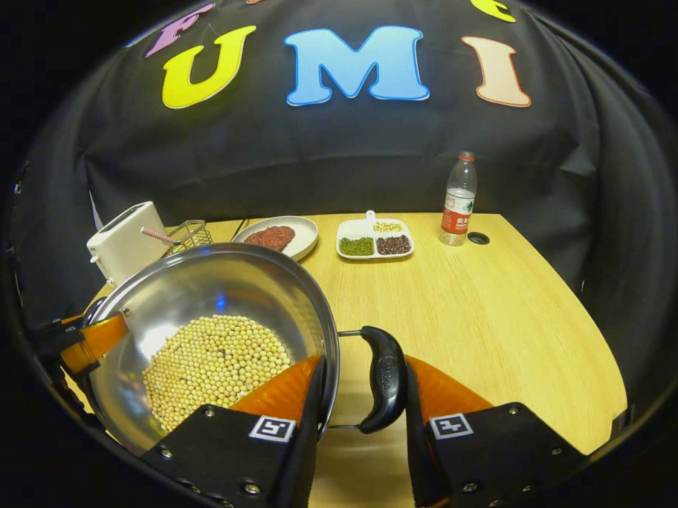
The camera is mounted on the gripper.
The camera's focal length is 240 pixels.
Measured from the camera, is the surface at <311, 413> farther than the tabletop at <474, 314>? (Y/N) N
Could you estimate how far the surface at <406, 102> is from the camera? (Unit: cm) 45.1 centimetres
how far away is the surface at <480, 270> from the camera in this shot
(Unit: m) 0.394 metres
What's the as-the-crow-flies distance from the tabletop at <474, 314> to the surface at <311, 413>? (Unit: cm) 32.2 centimetres
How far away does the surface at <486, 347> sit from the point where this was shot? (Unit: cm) 25.6 centimetres
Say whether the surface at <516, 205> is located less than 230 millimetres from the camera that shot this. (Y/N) N
